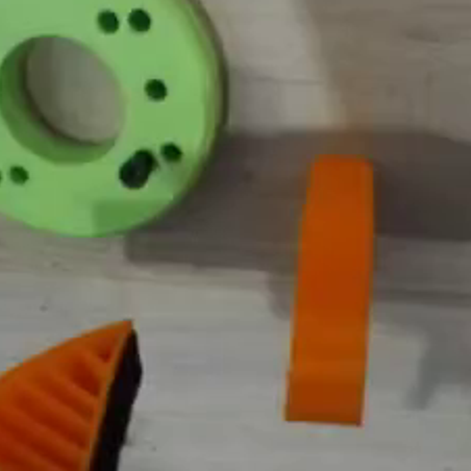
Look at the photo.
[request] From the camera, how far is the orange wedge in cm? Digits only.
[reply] 19.5
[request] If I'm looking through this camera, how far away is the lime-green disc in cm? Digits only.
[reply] 23.9
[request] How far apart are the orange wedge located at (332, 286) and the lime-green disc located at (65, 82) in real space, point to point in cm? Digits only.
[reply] 11.4
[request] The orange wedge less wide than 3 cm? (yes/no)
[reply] yes
